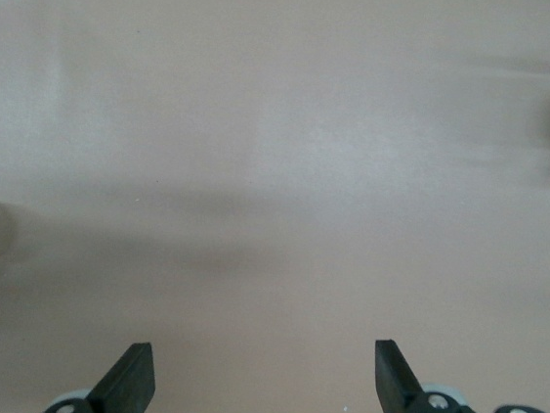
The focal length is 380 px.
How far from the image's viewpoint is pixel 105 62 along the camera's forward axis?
20.87 inches

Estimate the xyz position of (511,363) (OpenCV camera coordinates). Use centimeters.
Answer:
(35.5, 23.6, 54.6)

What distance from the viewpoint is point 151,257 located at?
1.822ft

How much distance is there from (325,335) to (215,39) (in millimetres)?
448

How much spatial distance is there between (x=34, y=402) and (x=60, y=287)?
188 millimetres

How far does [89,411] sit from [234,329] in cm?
47.2

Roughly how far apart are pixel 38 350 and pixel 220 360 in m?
0.274

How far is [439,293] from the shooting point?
0.541m

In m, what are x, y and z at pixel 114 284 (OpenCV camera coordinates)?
(-0.235, 0.114, 0.561)

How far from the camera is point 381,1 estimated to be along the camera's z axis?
0.505 meters

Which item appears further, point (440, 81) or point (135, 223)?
point (135, 223)

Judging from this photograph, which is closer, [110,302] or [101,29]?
[101,29]

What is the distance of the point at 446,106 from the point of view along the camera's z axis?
51.5 centimetres

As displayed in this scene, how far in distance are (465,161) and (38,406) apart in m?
0.732

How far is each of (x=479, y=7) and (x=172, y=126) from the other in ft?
1.479

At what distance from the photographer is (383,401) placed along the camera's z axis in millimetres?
135

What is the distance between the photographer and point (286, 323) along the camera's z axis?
55.6cm

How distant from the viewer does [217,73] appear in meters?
0.525

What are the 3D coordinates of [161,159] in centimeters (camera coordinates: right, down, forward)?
(-16.0, -6.7, 54.0)

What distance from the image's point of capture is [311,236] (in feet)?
1.776

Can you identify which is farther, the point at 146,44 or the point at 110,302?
the point at 110,302
